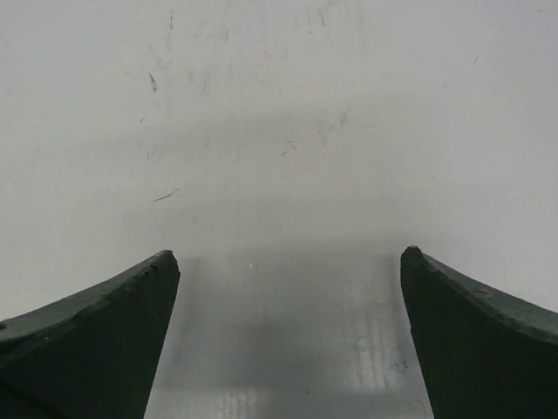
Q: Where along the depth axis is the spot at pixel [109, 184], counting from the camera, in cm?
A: approximately 19.6 centimetres
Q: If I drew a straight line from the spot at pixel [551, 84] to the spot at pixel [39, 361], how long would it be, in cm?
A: approximately 24.0 centimetres
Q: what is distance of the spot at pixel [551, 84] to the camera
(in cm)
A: approximately 19.0 centimetres
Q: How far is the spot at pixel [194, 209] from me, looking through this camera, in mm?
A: approximately 187 millimetres
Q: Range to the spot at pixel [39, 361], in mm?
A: approximately 69 millimetres
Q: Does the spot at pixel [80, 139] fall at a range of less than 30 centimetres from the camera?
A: yes
